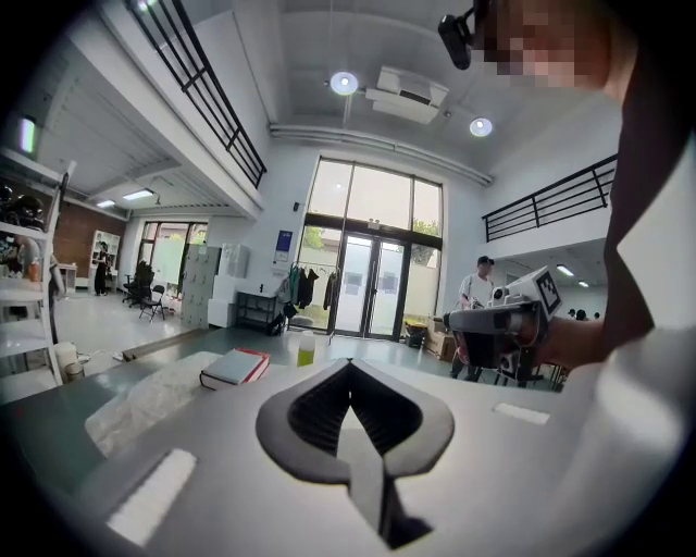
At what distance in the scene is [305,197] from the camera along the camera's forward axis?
3.48 metres

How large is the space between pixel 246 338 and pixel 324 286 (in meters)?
1.91

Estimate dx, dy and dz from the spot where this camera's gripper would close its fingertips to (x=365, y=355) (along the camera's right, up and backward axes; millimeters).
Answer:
(318, -1347, -2683)

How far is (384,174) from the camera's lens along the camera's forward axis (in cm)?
403.2

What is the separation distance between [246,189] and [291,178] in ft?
4.23

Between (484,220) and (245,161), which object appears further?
(484,220)

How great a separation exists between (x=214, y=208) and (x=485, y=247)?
6993mm

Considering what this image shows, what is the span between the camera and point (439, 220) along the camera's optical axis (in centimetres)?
404.8

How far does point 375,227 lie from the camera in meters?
3.82

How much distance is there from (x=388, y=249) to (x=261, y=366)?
373.1cm

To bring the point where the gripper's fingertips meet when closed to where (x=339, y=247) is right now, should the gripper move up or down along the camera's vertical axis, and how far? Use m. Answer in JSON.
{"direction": "up", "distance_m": 0.759}

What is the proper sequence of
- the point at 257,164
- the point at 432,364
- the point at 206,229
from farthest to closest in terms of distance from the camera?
the point at 206,229
the point at 257,164
the point at 432,364

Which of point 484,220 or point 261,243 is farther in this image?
point 484,220

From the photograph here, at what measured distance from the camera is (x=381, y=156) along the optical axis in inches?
144.70

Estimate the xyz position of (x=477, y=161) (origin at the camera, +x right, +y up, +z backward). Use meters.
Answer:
(3.931, 3.526, -3.554)

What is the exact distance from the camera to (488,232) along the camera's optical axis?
3.63 m

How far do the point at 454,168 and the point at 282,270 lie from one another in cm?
515.0

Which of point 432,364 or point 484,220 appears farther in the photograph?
point 484,220

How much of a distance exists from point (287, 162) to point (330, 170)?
3.649 feet

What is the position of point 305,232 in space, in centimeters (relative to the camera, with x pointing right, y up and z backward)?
(-100.9, 107.7, -372.3)

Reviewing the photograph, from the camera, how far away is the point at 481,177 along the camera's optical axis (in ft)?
11.66

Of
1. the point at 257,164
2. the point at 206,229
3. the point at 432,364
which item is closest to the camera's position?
the point at 432,364

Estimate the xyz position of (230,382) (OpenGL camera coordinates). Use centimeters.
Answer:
(-37.4, -33.2, -40.2)

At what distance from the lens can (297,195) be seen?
3.47m

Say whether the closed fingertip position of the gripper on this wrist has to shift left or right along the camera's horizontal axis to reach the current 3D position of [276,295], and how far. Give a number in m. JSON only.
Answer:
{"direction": "left", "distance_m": 1.493}

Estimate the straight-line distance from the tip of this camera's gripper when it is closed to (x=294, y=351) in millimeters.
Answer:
2757

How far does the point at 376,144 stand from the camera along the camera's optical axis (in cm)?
338.7
